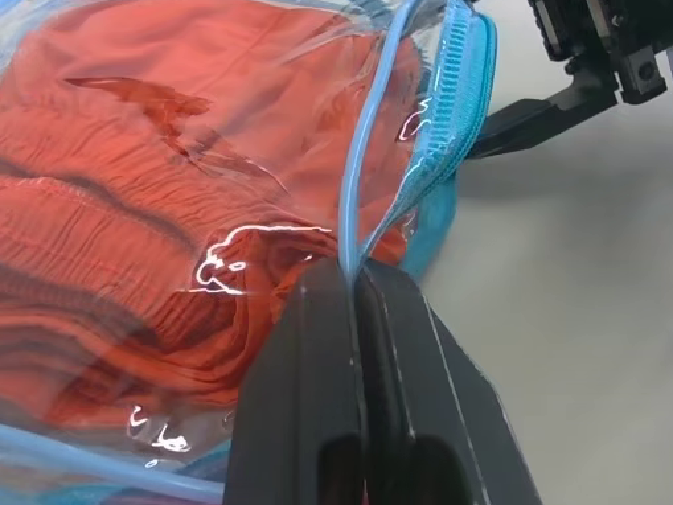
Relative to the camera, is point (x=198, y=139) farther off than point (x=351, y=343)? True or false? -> true
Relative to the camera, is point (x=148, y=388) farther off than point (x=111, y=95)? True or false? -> false
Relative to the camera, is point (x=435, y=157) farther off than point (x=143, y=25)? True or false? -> false
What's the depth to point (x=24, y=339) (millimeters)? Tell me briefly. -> It's about 114 mm away.
